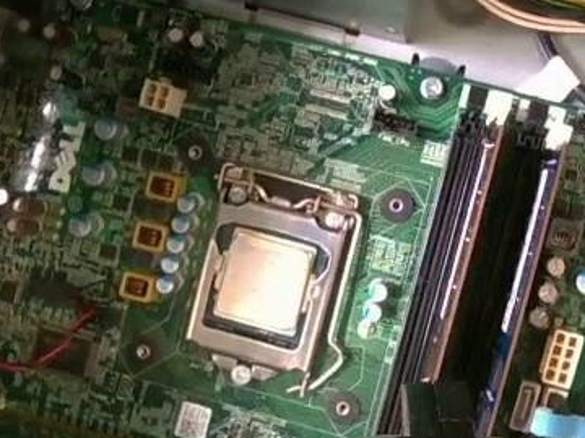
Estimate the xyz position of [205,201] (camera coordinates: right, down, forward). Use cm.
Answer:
(-3.0, -0.6, 23.7)

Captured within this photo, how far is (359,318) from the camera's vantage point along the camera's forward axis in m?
0.229

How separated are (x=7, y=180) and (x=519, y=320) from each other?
19.1 cm

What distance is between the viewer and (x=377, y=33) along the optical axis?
0.748 feet

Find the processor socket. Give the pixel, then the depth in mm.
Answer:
(260,276), 230 mm

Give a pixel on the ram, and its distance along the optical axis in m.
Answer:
[465,247], 0.191 m

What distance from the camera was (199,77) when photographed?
237 mm

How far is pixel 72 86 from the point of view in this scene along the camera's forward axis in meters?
0.245

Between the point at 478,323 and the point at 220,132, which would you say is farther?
the point at 220,132

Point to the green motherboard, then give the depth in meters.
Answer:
(270, 106), 0.234 meters

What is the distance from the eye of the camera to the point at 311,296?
227 millimetres

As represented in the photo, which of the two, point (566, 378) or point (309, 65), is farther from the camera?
point (309, 65)

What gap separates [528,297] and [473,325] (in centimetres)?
2.2

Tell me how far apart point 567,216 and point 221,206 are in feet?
0.401

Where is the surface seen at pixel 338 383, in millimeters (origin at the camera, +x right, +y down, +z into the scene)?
(17, 59, 231)

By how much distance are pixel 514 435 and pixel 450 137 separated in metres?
0.105

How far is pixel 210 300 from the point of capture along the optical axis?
9.21 inches

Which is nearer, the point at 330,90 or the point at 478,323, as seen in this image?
the point at 478,323

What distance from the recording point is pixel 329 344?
231mm

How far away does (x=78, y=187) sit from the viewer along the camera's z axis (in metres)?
0.248
